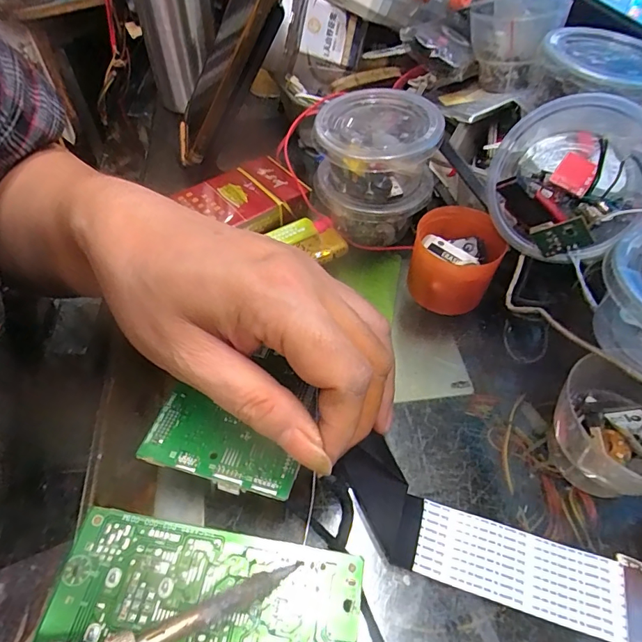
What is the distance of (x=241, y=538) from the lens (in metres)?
0.180

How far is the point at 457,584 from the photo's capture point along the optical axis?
194mm

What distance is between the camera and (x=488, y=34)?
311 millimetres

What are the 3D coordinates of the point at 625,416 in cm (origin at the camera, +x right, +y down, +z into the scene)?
(14.1, 4.4, 20.9)

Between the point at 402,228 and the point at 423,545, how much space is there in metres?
0.206

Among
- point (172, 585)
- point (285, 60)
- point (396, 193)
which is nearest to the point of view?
point (172, 585)

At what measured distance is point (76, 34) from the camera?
68.8cm

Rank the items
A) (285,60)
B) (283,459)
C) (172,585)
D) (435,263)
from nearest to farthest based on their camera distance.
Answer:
1. (172,585)
2. (283,459)
3. (435,263)
4. (285,60)

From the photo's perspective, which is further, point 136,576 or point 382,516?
point 382,516

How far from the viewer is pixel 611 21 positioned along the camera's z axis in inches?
10.70

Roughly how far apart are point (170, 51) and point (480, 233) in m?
0.309

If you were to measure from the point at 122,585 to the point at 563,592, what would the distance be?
181 mm

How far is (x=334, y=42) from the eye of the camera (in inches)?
13.28

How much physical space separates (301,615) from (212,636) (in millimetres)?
32

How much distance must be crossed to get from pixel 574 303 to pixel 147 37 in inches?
15.88

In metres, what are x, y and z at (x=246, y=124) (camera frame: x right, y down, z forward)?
(-0.070, -0.182, 0.419)

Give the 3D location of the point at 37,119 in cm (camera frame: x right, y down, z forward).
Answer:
(-18.7, -13.3, 29.6)

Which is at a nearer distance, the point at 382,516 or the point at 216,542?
the point at 216,542

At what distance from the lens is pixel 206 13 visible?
1.244 feet

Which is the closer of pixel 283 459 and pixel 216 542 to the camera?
pixel 216 542

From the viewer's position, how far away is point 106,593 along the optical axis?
16.6 cm

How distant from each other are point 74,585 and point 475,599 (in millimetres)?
160

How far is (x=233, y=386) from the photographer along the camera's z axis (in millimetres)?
174
